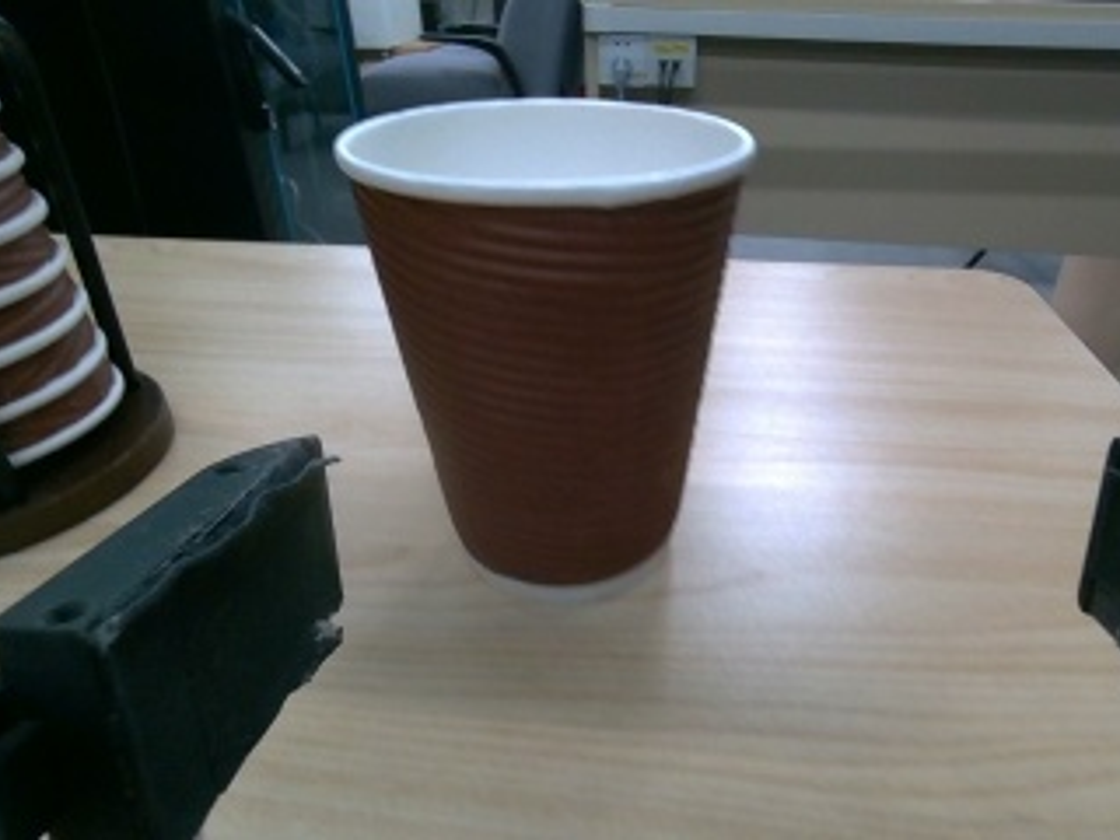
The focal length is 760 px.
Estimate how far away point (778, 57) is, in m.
1.314
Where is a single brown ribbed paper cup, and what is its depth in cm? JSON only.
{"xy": [547, 330], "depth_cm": 14.4}
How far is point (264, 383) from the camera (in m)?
0.292
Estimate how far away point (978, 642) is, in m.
0.187
